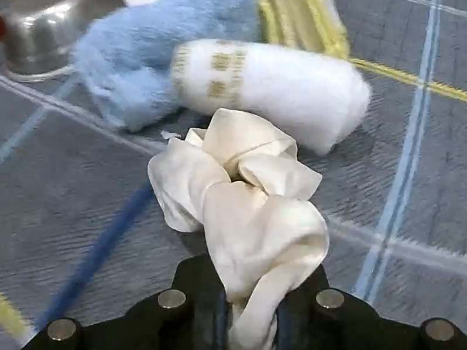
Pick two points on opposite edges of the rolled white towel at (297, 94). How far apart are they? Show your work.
Actual size ≈ 8.2 cm
Edge pixels: (175, 51), (363, 118)
Size in pixels = √((363 − 175)² + (118 − 51)²) = 200 px
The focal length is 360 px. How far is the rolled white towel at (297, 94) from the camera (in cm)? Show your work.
Distance from the camera = focal length × actual size / size in pixels = 360 × 8.2 / 200 = 14.8 cm
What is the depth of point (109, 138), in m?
0.183
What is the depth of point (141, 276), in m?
0.132
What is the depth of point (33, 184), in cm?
16.4
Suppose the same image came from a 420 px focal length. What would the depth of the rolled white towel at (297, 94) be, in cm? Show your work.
Distance from the camera = focal length × actual size / size in pixels = 420 × 8.2 / 200 = 17.2 cm
